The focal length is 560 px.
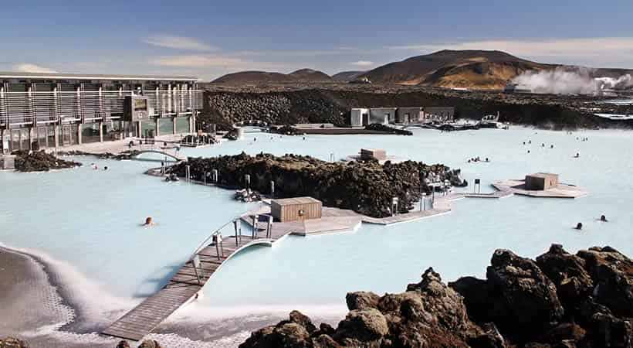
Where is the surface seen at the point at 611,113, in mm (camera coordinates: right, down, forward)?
(34695, -7120, 66000)

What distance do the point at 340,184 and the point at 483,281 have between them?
30.9 feet

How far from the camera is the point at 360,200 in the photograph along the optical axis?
56.9 feet

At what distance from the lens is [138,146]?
32.0 meters

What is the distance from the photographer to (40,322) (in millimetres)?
9406

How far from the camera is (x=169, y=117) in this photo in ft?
128

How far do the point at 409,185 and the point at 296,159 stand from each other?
536cm

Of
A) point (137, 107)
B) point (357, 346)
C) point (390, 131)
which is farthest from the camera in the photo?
point (390, 131)

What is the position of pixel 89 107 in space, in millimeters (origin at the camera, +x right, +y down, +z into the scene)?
(-12908, -3804, 32000)

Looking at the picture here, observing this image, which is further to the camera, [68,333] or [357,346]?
[68,333]

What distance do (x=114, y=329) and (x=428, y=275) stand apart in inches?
200

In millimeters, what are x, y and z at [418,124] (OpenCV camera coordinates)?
(9302, -4492, 51469)

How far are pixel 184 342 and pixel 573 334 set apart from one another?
5605mm

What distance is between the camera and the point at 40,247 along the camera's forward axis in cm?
1372

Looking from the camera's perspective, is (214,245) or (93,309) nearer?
(93,309)

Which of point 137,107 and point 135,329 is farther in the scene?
point 137,107

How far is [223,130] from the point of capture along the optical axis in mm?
42281

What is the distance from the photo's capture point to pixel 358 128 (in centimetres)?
4675

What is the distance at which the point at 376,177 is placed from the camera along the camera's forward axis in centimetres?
1875

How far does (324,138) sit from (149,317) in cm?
2999

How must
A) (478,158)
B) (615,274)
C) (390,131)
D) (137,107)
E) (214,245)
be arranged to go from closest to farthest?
(615,274) < (214,245) < (478,158) < (137,107) < (390,131)

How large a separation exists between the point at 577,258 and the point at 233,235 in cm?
820

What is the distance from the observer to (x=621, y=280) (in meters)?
8.36
